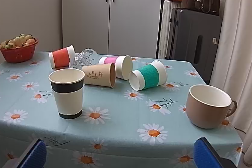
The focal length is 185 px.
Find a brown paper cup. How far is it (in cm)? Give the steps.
Position in the image: (99, 75)
Edge pixels: (97, 64), (99, 86)
Size in the image = √((99 − 97)² + (86 − 64)²) = 22 px
Real size ≈ 6.1 cm
Depth = focal length × real size ÷ size in the image = 185 × 6.1 ÷ 22 = 51.3 cm
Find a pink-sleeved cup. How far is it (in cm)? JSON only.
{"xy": [117, 65], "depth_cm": 54.4}
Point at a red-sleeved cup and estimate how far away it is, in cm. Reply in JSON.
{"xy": [61, 56], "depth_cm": 61.8}
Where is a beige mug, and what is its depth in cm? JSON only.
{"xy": [209, 105], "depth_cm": 33.0}
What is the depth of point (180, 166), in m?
0.36
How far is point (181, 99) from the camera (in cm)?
48.6
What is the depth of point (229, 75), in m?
1.11
